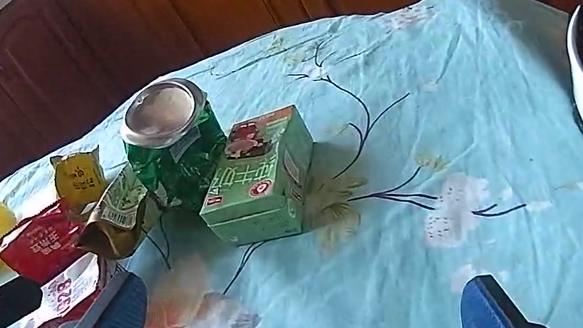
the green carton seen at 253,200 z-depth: 22.7 centimeters
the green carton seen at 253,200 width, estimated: 5.3 centimeters
